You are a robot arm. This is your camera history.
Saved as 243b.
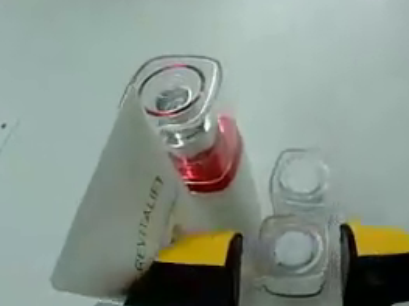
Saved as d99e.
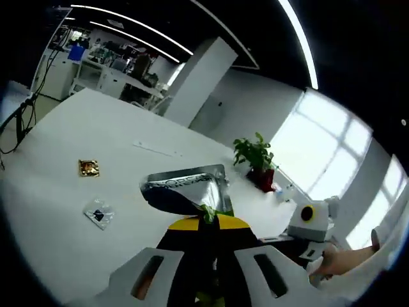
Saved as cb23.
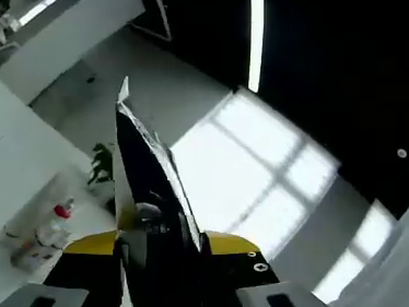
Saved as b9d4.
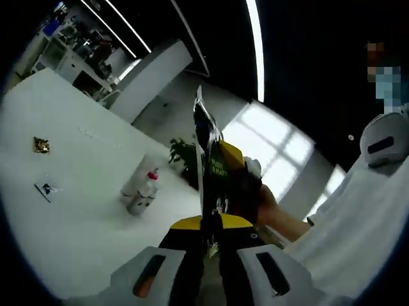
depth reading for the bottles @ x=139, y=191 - 33 centimetres
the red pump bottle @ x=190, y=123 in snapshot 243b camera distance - 13 centimetres
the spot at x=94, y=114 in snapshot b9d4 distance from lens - 60 centimetres
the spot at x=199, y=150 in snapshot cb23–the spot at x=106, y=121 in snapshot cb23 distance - 134 centimetres
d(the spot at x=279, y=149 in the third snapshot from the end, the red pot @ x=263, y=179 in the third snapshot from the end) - 161 centimetres
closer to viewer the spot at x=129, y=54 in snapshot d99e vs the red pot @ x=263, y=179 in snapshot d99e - The red pot @ x=263, y=179 in snapshot d99e
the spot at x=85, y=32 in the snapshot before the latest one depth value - 240 centimetres
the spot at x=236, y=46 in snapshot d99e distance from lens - 238 centimetres
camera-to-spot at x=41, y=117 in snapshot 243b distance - 40 centimetres
